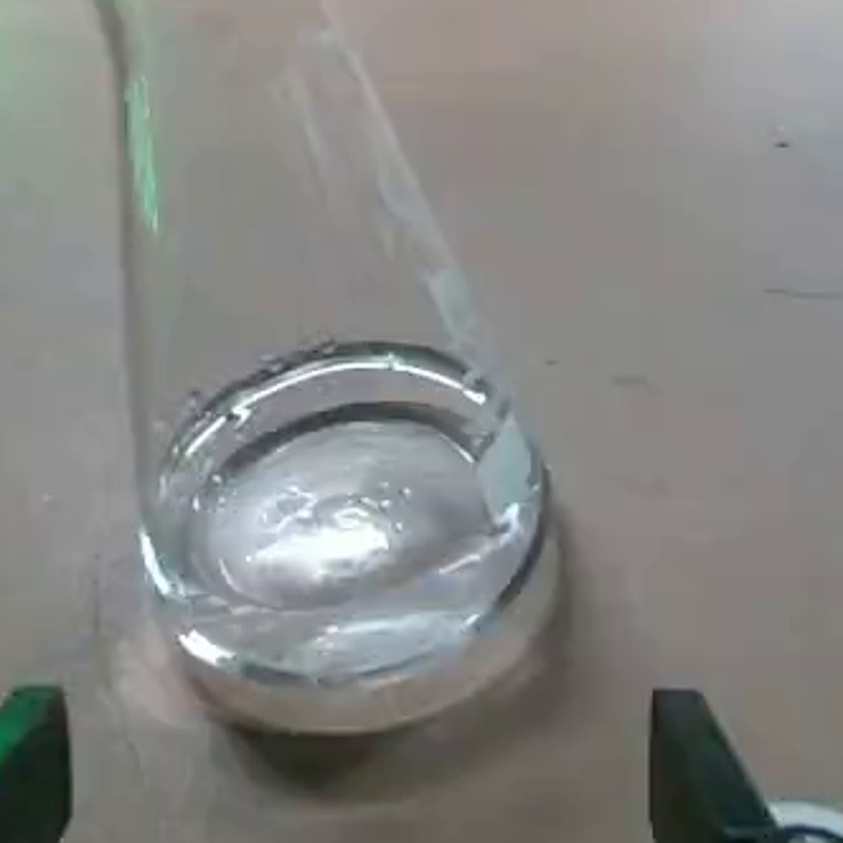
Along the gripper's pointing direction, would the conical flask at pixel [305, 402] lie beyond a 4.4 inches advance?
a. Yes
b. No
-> b.
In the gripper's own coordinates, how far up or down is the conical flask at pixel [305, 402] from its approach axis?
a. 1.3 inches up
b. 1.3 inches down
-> a.
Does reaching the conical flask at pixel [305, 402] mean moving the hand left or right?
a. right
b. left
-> b.
